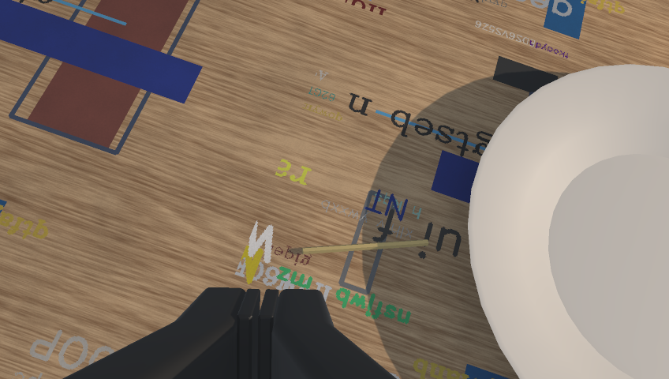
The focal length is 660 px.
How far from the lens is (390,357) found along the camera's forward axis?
34.5 cm

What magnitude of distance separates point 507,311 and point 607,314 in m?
0.065

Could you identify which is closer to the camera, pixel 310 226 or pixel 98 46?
pixel 310 226

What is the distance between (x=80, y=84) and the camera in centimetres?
38.6

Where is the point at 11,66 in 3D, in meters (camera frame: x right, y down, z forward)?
(-0.188, -0.071, 0.385)

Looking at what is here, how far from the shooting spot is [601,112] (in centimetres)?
41.0

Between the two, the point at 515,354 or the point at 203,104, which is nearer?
the point at 515,354

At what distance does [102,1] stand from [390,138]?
0.198m

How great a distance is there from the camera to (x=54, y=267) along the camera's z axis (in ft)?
1.121

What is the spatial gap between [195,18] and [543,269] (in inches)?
10.18

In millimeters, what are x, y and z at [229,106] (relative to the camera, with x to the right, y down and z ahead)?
(-62, -49, 393)

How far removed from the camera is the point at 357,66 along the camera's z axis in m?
0.416

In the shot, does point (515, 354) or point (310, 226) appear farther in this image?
point (310, 226)

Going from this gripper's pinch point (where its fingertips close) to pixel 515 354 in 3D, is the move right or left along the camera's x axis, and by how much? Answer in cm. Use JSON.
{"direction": "right", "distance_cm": 10.4}

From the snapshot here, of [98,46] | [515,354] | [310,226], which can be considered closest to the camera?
[515,354]

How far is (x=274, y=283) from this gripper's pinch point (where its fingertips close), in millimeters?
231

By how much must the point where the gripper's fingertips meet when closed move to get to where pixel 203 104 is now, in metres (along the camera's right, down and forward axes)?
(-0.064, -0.079, 0.267)

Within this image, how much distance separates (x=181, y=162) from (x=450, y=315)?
0.172m

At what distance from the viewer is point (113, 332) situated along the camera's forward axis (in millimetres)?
332

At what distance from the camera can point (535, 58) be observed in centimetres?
43.7

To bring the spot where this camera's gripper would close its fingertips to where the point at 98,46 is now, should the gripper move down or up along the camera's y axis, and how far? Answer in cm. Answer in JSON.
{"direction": "up", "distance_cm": 11.5}

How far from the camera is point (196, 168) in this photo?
0.374 metres

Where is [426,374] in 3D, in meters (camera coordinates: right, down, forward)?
(0.048, 0.096, 0.344)

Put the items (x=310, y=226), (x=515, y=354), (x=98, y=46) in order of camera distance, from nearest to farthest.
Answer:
1. (x=515, y=354)
2. (x=310, y=226)
3. (x=98, y=46)

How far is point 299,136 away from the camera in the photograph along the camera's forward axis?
391mm

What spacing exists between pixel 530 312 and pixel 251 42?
23.0 centimetres

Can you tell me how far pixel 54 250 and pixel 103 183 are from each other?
44mm
